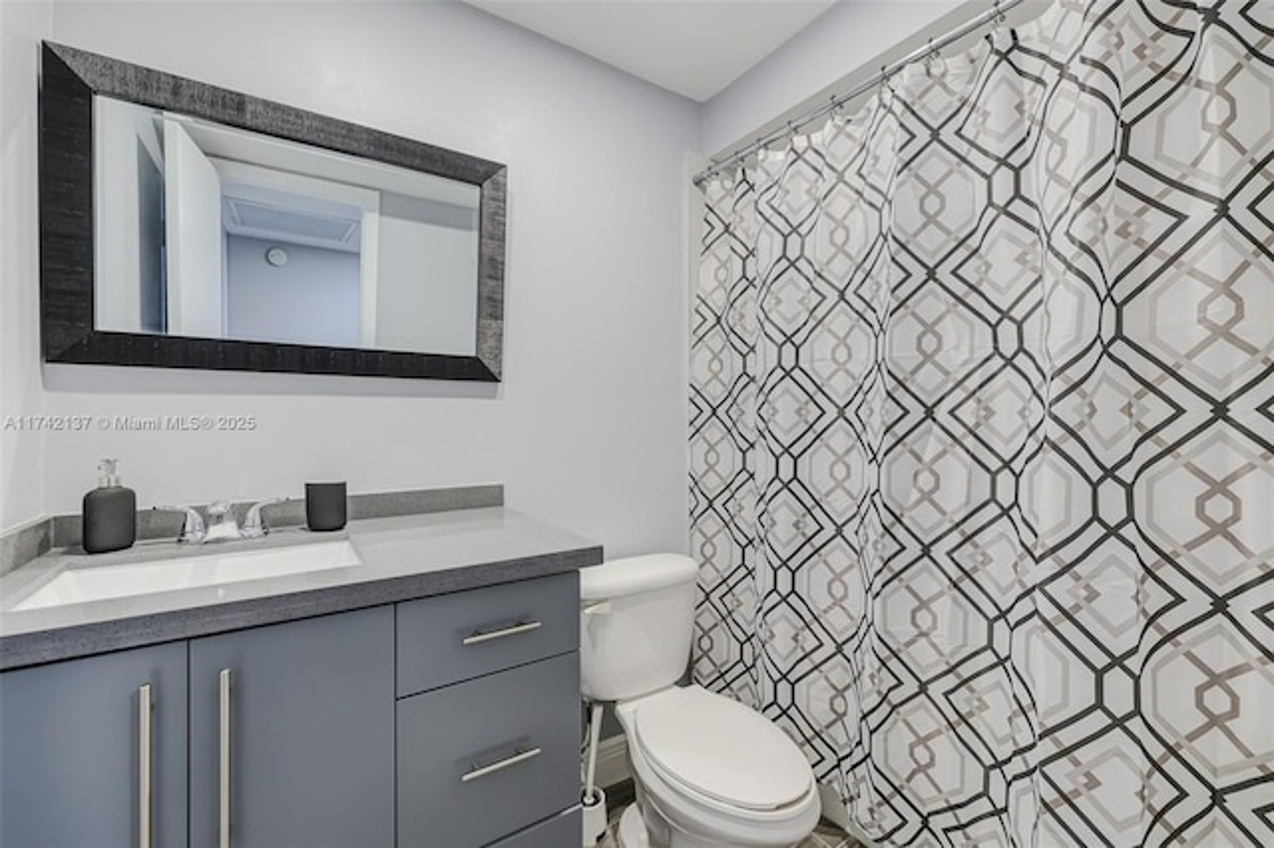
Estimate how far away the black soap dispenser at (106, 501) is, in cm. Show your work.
Endpoints: (109, 458), (109, 552)
Physical size ~ 19.8 cm
Size in the image = 552 - 458 = 94 px
Focal length ~ 570 px
Depth = focal length * physical size / size in the image = 570 * 19.8 / 94 = 120.1 cm
